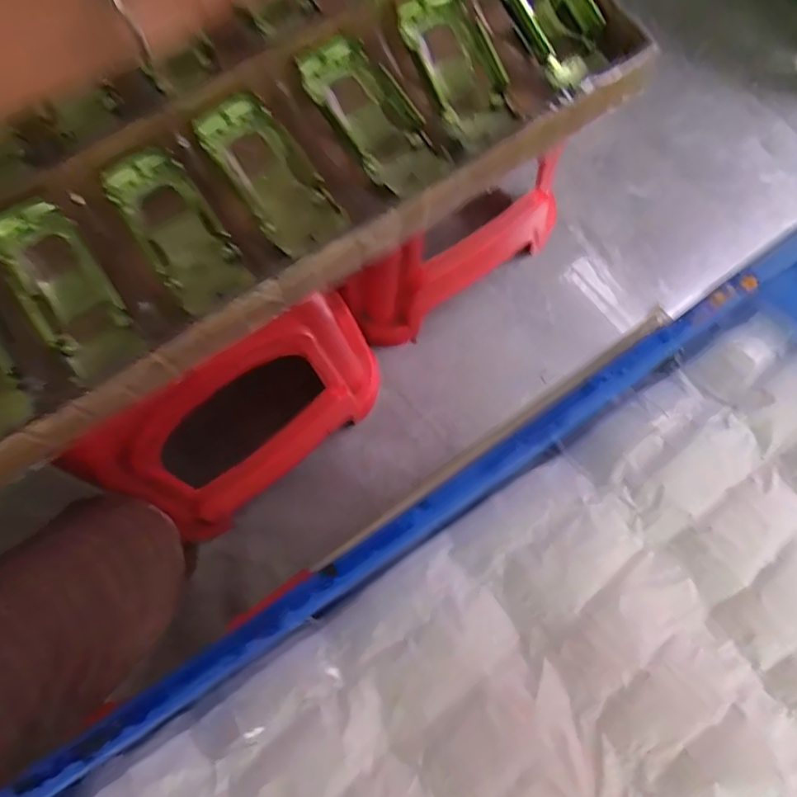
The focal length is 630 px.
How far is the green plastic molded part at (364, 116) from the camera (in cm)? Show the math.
Edges: (320, 44), (425, 185)
Physical span ≈ 12.9 cm
Span in the image = sqrt((425 - 320)^2 + (185 - 44)^2) = 176 px
Depth = focal length * physical span / span in the image = 630 * 12.9 / 176 = 46.2 cm
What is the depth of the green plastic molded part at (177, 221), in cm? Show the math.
Edges: (128, 155), (224, 299)
Physical span ≈ 12.1 cm
Span in the image = sqrt((224 - 128)^2 + (299 - 155)^2) = 173 px
Depth = focal length * physical span / span in the image = 630 * 12.1 / 173 = 44.1 cm
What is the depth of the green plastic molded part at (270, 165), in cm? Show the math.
Edges: (221, 102), (322, 243)
Physical span ≈ 12.6 cm
Span in the image = sqrt((322 - 221)^2 + (243 - 102)^2) = 173 px
Depth = focal length * physical span / span in the image = 630 * 12.6 / 173 = 45.9 cm
